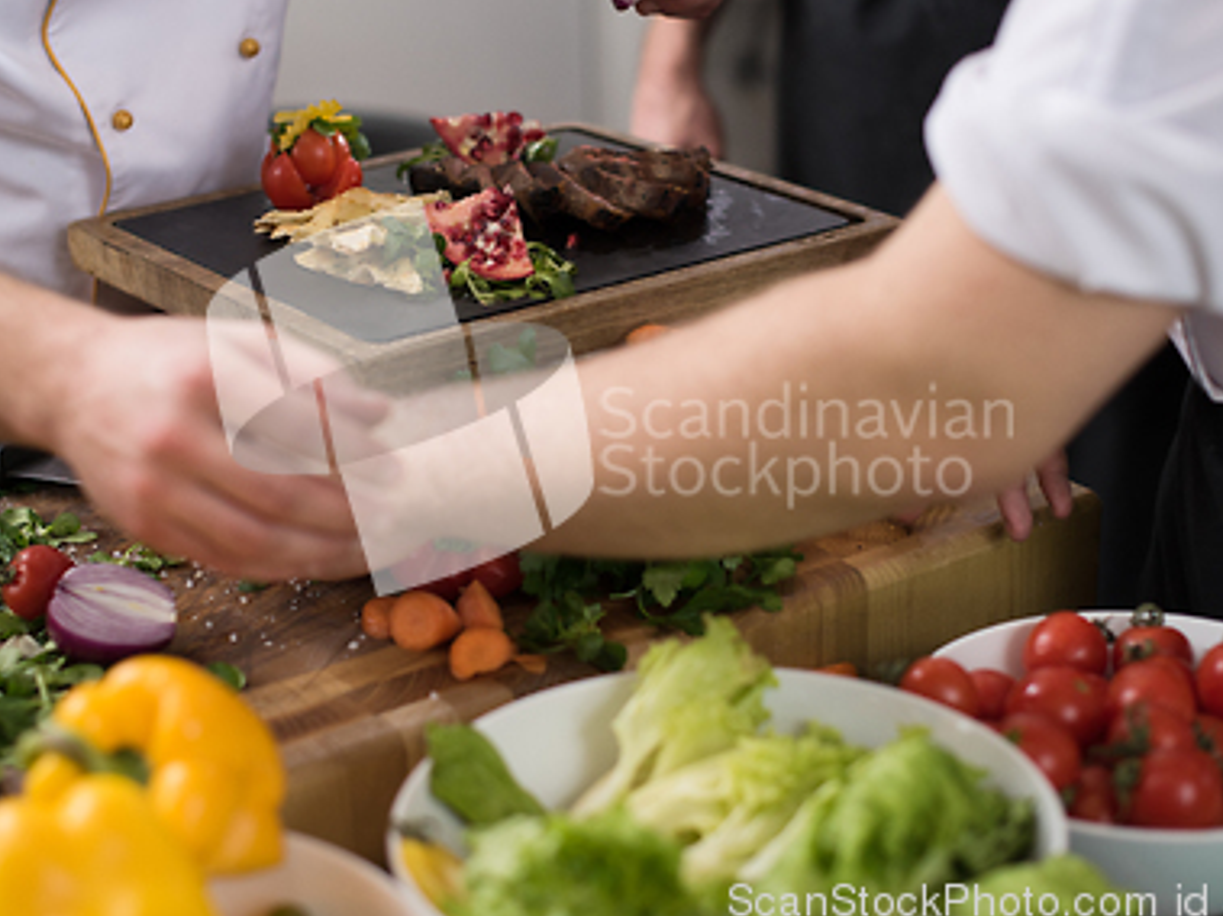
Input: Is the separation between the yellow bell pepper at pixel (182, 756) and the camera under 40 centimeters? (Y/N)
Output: N
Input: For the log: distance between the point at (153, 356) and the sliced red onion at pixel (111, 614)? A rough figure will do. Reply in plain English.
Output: The vector from the point at (153, 356) to the sliced red onion at pixel (111, 614) has a length of 14 centimeters.
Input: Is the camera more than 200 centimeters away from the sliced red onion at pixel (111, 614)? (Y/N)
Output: N
